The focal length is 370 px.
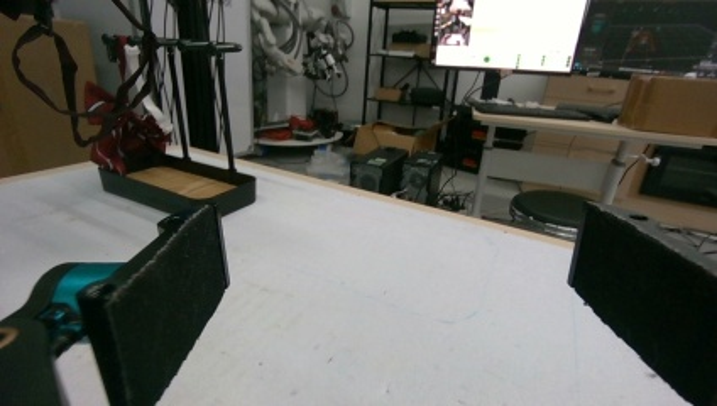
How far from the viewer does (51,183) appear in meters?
0.496

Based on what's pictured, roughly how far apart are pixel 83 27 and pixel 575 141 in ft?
8.516

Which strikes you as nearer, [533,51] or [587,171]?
[533,51]

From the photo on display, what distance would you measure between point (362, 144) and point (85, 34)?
1.752 metres

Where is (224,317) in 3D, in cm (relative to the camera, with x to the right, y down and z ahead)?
(-10.1, 8.7, 27.5)

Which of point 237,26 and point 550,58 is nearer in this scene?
point 550,58

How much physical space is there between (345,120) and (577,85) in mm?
2022

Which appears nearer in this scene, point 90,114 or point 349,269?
point 349,269

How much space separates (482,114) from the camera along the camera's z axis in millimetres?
1401

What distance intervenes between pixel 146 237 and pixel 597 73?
1.801 m

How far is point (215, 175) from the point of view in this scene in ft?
1.681

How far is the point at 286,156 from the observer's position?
9.851 ft

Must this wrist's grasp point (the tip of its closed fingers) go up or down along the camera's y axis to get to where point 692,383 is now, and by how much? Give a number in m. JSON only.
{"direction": "down", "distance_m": 0.025}

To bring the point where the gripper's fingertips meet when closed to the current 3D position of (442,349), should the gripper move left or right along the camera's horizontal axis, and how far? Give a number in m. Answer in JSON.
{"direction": "right", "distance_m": 0.050}

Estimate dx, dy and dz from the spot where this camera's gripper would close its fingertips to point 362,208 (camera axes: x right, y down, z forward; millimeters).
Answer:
(-4, 3, 368)

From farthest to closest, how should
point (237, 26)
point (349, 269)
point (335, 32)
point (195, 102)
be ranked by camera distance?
point (335, 32) → point (237, 26) → point (195, 102) → point (349, 269)

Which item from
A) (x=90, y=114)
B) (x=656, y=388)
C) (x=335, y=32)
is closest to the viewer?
(x=656, y=388)

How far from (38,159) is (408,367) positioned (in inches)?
78.87

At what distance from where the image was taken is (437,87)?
10.332 feet

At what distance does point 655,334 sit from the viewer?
2.72 inches

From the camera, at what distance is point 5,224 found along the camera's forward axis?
0.385 meters

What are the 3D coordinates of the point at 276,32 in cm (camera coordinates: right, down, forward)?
(-65.3, -133.4, 289.4)

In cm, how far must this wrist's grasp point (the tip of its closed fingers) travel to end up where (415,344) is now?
18.0

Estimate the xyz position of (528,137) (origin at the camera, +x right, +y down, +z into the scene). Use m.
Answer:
(1.104, -0.417, 2.390)

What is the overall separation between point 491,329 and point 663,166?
8.050 ft

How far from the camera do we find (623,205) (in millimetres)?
2207

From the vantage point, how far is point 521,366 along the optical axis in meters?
0.248
